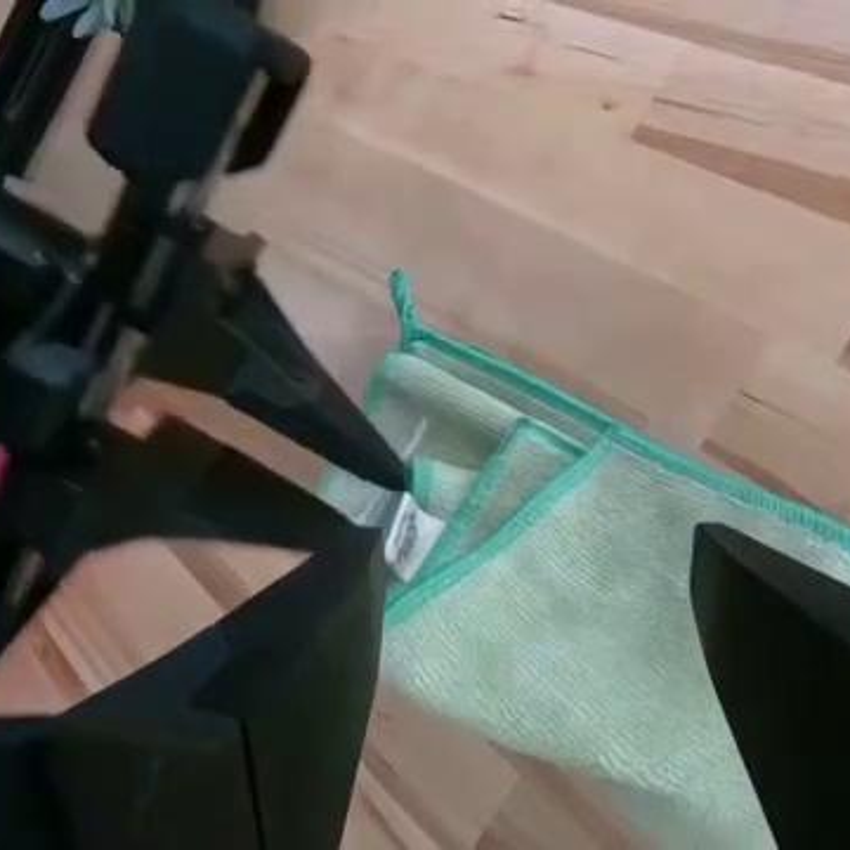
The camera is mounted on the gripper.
State the lateral offset of the white tag at (416,530) with respect to the gripper tips. In centimeters, please.
3.5 cm left

Along the tool's pointing axis, how far past the tip is the white tag at (416,530) (centimeters)?
about 18.1 cm

Along the gripper's forward direction, how far do the fingertips have left to the towel at (541,645) (centimeters)?
about 13.9 cm

Say whether I should move up or down, in my camera's view, to point at the towel at (541,645).
down

